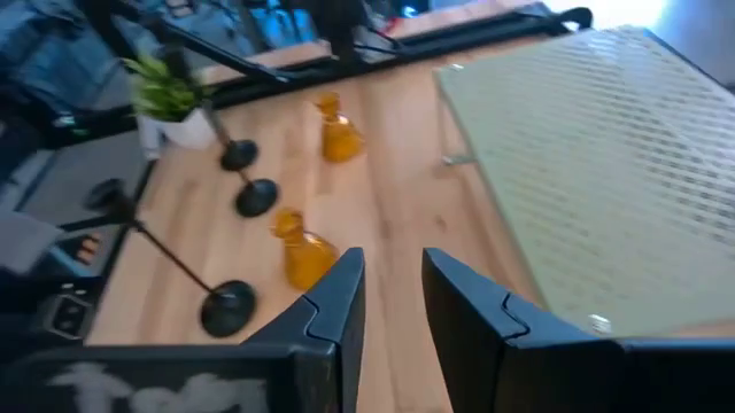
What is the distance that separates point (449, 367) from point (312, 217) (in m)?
0.426

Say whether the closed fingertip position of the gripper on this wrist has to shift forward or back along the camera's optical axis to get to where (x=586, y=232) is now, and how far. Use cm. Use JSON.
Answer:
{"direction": "forward", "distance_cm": 14.8}

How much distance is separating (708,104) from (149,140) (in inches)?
30.10

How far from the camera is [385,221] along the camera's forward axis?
472 millimetres

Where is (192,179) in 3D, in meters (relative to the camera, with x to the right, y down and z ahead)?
(-0.283, -0.041, 0.606)

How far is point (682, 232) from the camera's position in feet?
0.797

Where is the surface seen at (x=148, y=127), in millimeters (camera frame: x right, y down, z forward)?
(-387, -137, 661)

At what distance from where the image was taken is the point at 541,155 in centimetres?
31.0

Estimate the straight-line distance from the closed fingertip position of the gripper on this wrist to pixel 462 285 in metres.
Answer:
0.031

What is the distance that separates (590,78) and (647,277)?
216 millimetres

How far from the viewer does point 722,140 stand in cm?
28.1

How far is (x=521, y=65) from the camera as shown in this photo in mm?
393

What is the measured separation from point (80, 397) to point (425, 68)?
2.322 ft

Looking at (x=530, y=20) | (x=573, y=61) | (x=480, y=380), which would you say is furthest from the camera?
(x=530, y=20)

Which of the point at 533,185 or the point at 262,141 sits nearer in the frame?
the point at 533,185

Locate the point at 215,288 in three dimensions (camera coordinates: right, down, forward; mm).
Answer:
(-176, 98, 436)

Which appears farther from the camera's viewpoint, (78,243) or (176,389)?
(78,243)

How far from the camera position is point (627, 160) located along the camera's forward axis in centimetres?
28.9

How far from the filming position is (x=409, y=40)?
2.355ft

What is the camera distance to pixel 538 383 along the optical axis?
0.052 meters

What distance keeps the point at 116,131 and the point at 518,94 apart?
771 millimetres

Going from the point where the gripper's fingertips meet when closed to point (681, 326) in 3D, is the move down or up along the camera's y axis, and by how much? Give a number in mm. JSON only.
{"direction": "down", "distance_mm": 50}

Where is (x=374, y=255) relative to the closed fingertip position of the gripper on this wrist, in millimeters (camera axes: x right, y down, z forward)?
(0, 41, 334)

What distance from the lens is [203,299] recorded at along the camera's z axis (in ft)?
1.478

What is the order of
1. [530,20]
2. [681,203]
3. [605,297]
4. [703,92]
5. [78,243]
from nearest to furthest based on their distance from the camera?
[605,297], [681,203], [703,92], [78,243], [530,20]

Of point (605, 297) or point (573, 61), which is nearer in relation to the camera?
point (605, 297)

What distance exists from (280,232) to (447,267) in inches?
12.21
